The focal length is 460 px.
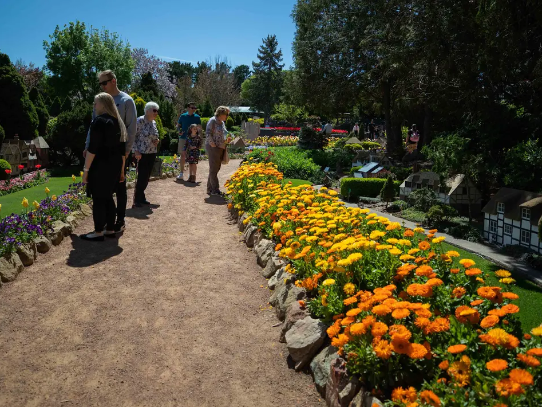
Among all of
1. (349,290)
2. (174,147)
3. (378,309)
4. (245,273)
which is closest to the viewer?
(378,309)

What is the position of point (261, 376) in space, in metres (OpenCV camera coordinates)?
(-0.08, 1.39, 3.71)

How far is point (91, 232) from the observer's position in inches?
277

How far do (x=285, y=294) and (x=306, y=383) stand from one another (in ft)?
4.01

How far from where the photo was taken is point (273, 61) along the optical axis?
72874mm

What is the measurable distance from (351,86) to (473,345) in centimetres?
1871

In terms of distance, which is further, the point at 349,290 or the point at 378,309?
the point at 349,290

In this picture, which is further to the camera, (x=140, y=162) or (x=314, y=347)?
(x=140, y=162)

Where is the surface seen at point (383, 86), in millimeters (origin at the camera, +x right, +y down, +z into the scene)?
(4921, -5109, 20165)

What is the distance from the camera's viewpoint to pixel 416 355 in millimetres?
2538

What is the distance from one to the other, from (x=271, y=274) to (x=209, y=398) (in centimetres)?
243

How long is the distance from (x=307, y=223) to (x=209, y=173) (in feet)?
18.9

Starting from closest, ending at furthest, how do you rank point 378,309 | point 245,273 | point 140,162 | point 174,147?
point 378,309 < point 245,273 < point 140,162 < point 174,147

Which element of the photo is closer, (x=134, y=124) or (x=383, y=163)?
(x=134, y=124)

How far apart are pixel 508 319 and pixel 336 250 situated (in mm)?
1493

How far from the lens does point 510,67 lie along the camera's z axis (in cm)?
817

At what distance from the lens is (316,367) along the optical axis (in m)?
3.53

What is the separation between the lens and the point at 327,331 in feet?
10.4

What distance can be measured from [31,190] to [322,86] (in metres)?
13.0

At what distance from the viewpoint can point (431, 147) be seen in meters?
12.5

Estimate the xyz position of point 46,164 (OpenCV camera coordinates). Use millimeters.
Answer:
(-8103, -1392, 16701)

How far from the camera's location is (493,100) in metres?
9.24

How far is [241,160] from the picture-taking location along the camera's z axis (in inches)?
766
